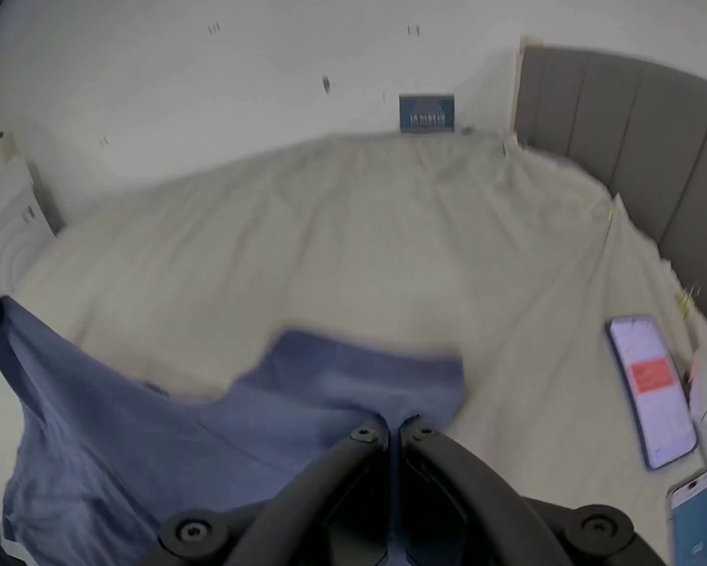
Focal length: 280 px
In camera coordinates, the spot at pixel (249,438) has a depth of 19.6 centimeters.
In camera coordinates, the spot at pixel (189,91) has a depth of 72.9 centimeters.
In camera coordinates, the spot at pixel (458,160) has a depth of 54.1 centimeters.
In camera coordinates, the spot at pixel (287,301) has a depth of 31.5 centimeters.
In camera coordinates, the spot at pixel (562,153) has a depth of 45.8 centimeters.
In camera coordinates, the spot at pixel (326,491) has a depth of 5.8 centimeters.
